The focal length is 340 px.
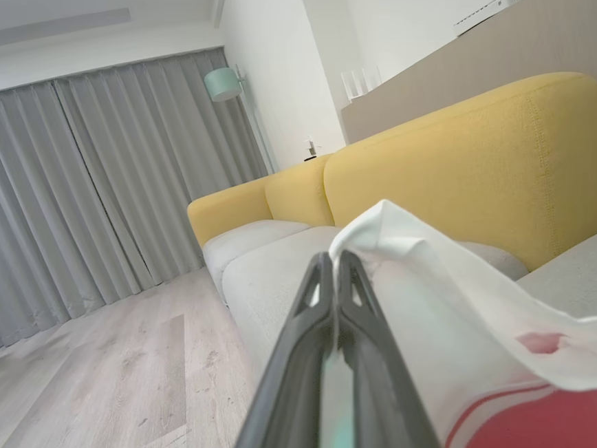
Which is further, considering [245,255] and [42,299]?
[42,299]

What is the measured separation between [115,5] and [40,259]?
87.45 inches

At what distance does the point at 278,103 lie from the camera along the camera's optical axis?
265.3cm

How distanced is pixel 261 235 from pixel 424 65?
3.775ft

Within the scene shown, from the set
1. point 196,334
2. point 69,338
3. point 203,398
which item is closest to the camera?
point 203,398

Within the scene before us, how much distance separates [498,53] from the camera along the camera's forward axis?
36.32 inches

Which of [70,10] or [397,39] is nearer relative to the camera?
[397,39]

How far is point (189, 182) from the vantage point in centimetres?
347.9

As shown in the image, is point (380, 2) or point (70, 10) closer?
point (380, 2)

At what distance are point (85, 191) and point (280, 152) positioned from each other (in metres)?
1.792

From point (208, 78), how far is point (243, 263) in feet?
7.384

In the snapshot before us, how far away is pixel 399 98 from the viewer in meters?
1.392

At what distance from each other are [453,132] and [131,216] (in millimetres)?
3184

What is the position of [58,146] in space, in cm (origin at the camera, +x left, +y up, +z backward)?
(208.8, 67.0, -312.4)

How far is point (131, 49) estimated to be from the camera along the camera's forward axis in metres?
3.240

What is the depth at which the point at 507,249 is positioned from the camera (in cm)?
73.2

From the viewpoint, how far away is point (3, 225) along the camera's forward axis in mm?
3010

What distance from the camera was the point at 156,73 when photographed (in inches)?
132.51

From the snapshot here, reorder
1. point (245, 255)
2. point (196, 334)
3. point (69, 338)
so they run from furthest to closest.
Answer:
point (69, 338) → point (196, 334) → point (245, 255)

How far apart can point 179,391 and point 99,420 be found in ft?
1.001

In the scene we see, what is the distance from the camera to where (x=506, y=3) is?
0.872 meters

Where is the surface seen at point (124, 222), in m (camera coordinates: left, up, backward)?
(1.616, 0.010, -3.309)

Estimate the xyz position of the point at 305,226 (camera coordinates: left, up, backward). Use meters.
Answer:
(-0.036, -0.014, -1.780)
